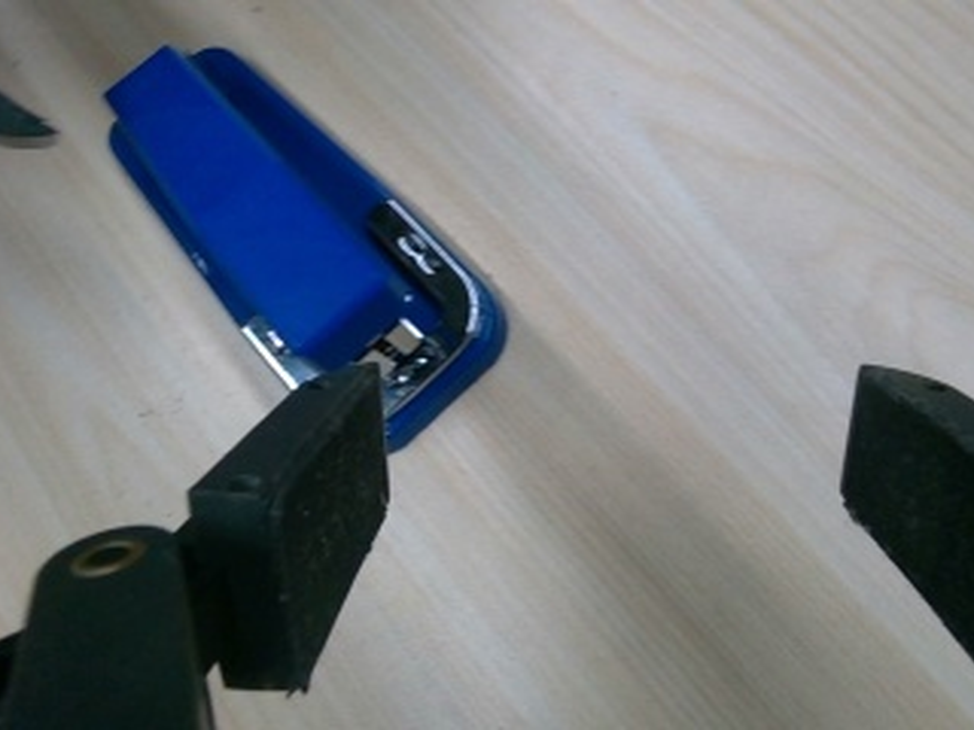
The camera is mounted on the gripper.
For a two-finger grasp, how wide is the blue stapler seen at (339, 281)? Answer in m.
0.054 m
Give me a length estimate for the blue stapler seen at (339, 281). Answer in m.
0.114 m
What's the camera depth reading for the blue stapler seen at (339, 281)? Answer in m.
0.126 m
